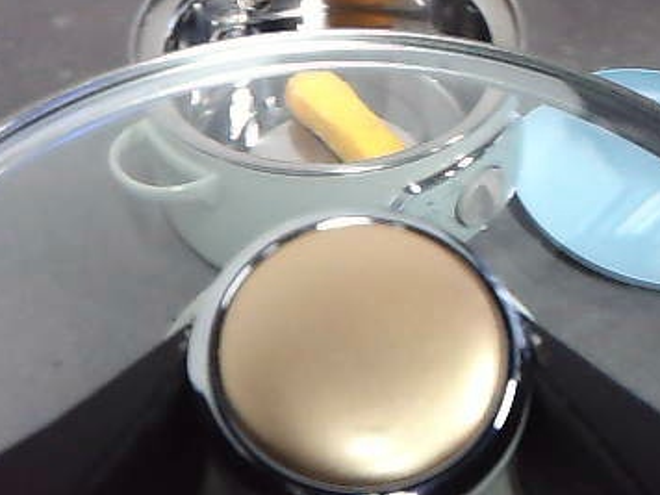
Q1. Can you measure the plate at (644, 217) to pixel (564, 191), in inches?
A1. Approx. 2.1 inches.

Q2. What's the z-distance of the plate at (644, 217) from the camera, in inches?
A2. Approx. 22.0 inches.

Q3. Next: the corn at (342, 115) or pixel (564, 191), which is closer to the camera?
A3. The corn at (342, 115).

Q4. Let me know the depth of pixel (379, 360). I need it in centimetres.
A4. Approx. 9.7 centimetres.

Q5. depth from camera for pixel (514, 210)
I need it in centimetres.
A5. Approx. 57.2 centimetres.

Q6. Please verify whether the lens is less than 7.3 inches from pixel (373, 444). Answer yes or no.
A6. Yes.

